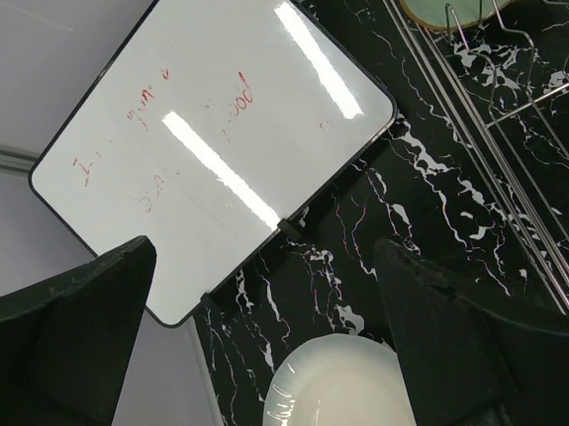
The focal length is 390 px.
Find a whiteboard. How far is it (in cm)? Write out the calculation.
Position in the image: (226, 111)
Edge pixels: (83, 240), (311, 19)
Size in the image = √((311 - 83)² + (240 - 19)²) = 318 px
Physical size ≈ 40.9 cm
Distance = focal length · physical size / size in the image = 390 · 40.9 / 318 = 50.2 cm
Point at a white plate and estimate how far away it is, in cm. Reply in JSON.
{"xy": [340, 381], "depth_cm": 39.9}
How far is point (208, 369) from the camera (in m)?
0.54
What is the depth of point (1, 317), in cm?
6.9
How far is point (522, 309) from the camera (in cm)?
8.2
